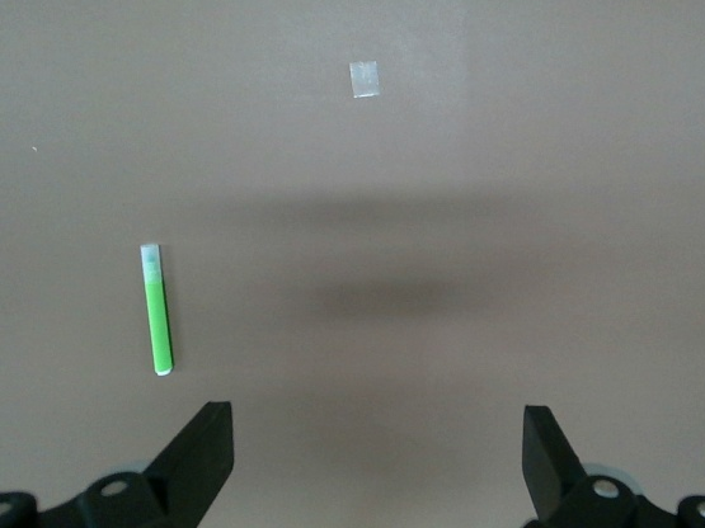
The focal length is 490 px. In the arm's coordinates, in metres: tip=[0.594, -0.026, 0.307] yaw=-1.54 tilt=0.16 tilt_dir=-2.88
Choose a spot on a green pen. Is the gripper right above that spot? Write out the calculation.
Green pen: pixel (150, 251)
Going straight down, the gripper lands at: (386, 214)
Gap right in the picture ~ -0.225 m
Gap up in the picture ~ -0.028 m
Picture right, in the arm's axes = (cos(yaw), sin(yaw)) = (cos(-1.54), sin(-1.54)) = (0.031, -1.000)
Picture up, in the arm's axes = (-sin(yaw), cos(yaw)) = (1.000, 0.031)
Move = gap right * picture right + gap up * picture up = -0.225 * (0.031, -1.000) + (-0.028) * (1.000, 0.031) = (-0.035, 0.224) m
New position = tip + move = (0.594, -0.026) + (-0.035, 0.224) = (0.559, 0.198) m
Distance to move = sqrt((-0.035)**2 + 0.224**2) = 0.227 m
Lined up (within 0.02 m)? 0.227 >= 0.02, so no
